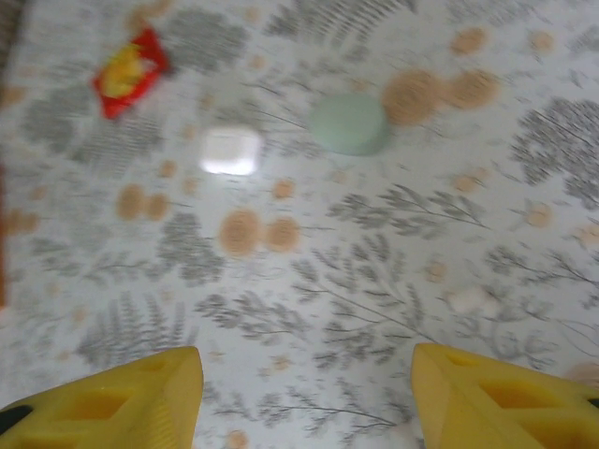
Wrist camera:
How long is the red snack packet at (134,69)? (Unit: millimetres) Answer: 93 millimetres
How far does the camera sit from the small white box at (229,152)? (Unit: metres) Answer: 0.309 metres
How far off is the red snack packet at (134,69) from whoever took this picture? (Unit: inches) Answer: 15.7 inches
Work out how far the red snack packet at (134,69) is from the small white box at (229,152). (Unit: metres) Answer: 0.187 metres
